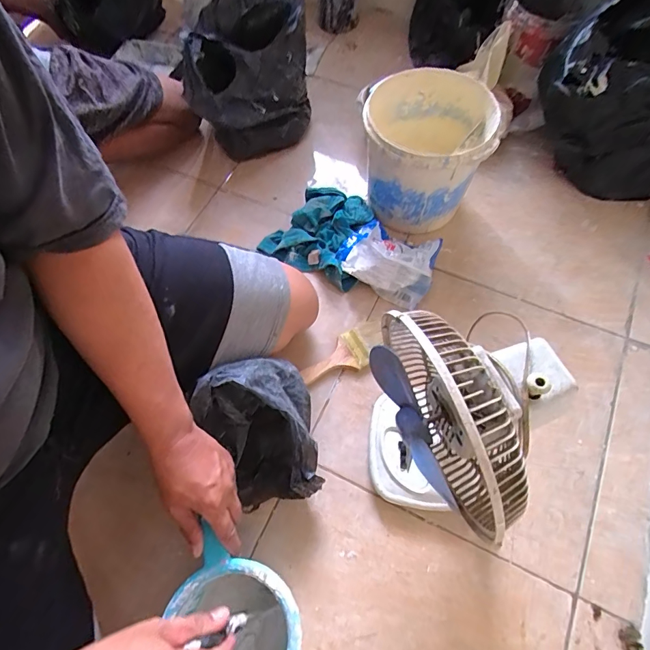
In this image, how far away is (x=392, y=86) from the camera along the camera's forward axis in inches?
28.66

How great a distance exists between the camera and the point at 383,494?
56.0 cm

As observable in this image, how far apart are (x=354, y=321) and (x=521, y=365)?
348mm

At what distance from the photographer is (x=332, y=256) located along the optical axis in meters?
0.711

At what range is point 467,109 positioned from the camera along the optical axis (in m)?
0.707

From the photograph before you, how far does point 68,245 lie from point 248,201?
542 mm

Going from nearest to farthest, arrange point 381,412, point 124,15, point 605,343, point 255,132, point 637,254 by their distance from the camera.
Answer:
point 381,412, point 605,343, point 637,254, point 255,132, point 124,15

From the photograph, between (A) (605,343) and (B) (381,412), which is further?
(A) (605,343)

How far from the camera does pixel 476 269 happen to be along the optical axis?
0.736 metres

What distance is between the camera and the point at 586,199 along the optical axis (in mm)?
798

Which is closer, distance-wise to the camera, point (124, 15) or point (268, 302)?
point (268, 302)

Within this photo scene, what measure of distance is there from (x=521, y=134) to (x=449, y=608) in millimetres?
888

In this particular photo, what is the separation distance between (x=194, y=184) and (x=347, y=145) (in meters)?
0.340

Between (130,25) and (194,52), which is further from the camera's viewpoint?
(130,25)

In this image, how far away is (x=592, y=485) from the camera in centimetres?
57.8

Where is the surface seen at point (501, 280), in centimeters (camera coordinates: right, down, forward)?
(31.2, -7.8, 71.6)

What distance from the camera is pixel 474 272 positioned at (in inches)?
28.90

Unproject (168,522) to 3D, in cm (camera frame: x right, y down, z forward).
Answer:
(-22.2, 28.0, 57.4)

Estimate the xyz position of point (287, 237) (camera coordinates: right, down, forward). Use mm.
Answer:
(-70, -164, 758)

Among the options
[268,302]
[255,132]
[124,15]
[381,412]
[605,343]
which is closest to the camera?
[268,302]

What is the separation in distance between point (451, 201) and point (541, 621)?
0.627 metres

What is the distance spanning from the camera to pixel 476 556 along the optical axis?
1.781 feet

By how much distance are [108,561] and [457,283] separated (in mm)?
699
